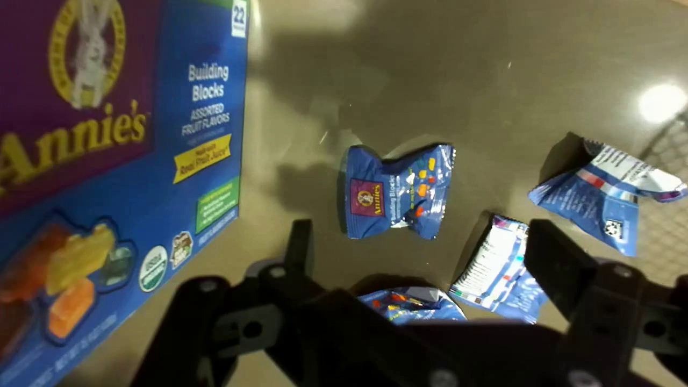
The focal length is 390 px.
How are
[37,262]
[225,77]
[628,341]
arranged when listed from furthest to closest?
[225,77] → [37,262] → [628,341]

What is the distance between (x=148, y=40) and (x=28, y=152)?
6.5cm

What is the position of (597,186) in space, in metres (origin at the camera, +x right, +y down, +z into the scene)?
(0.154, -0.005, 0.240)

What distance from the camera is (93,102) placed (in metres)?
0.132

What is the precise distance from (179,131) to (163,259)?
0.072 meters

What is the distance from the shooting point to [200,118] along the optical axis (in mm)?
217

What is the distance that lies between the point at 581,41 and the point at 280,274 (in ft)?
0.806

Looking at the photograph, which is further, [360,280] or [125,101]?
[360,280]

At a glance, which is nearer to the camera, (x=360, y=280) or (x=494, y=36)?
(x=494, y=36)

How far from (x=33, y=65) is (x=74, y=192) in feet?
0.153

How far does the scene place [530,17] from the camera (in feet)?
0.809

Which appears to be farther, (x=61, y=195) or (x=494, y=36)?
(x=494, y=36)

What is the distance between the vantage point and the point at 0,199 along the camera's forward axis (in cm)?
10.8

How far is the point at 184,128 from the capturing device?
0.201 metres

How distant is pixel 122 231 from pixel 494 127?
9.03 inches

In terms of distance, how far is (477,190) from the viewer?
0.284 meters

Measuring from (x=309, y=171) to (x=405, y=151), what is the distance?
71mm

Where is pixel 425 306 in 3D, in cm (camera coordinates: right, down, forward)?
(6.0, 8.5, 29.8)

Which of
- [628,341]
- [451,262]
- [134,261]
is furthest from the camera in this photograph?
[451,262]

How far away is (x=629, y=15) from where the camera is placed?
0.242 meters

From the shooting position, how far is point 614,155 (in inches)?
9.42

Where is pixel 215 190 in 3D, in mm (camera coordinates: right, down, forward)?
(-86, -3, 261)

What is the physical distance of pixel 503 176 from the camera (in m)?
0.279
